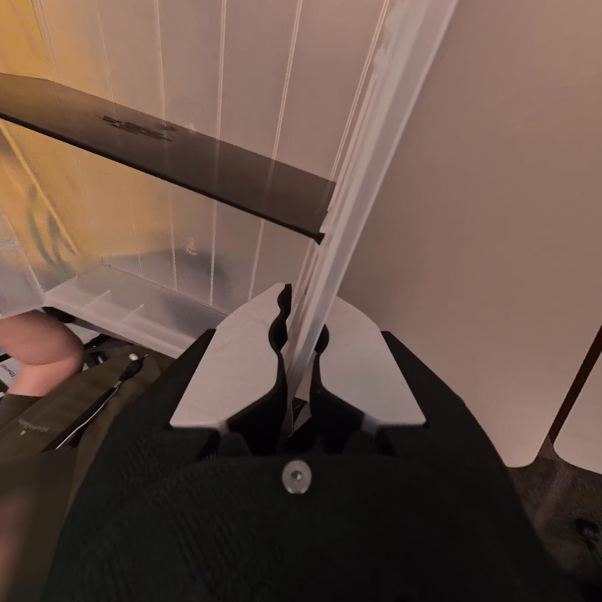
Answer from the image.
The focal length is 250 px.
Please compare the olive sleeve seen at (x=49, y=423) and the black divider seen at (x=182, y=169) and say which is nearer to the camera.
the black divider
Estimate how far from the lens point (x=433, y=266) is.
about 19.3 centimeters
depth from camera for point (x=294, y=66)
about 13.8 centimeters
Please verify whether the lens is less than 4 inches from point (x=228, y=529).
yes
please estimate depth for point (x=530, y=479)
about 107.3 centimeters
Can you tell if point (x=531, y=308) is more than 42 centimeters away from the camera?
no
